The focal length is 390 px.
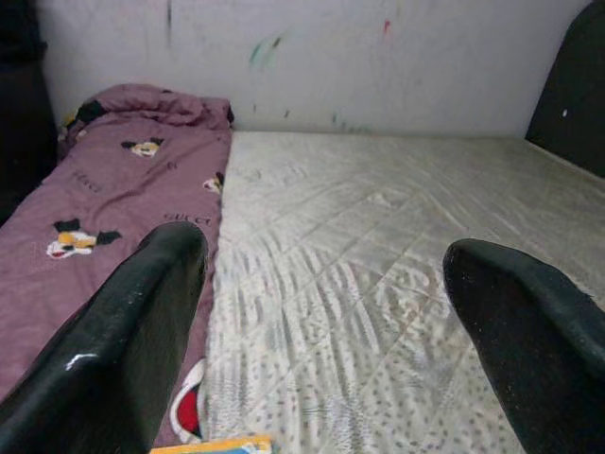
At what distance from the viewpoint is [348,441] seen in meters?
0.459

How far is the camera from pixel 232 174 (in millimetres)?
1067

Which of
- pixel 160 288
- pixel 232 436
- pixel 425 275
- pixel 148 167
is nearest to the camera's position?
pixel 160 288

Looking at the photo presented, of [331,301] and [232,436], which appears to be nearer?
[232,436]

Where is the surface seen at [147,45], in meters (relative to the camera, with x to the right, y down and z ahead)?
(-0.500, -0.577, 1.229)

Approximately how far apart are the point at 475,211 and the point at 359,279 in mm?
470

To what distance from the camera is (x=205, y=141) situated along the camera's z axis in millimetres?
1164

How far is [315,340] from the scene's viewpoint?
0.587m

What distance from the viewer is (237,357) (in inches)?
21.61

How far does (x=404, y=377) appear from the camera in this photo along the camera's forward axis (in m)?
0.542

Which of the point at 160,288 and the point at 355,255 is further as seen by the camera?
the point at 355,255

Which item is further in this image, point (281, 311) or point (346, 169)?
point (346, 169)

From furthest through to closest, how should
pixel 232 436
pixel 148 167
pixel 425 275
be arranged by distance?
pixel 148 167 > pixel 425 275 > pixel 232 436

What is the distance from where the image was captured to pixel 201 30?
4.057ft

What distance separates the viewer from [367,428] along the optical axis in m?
0.473

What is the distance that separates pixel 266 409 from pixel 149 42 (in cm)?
119.0

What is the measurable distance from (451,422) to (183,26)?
1285 mm

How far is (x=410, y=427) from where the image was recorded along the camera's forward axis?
0.478 m

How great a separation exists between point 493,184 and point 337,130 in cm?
59.8

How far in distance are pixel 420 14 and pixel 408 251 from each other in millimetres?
954

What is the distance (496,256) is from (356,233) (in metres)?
0.780

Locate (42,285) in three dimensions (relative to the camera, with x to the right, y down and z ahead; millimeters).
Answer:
(-423, 97, 619)

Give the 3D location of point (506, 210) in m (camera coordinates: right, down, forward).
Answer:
(0.549, -0.041, 1.033)
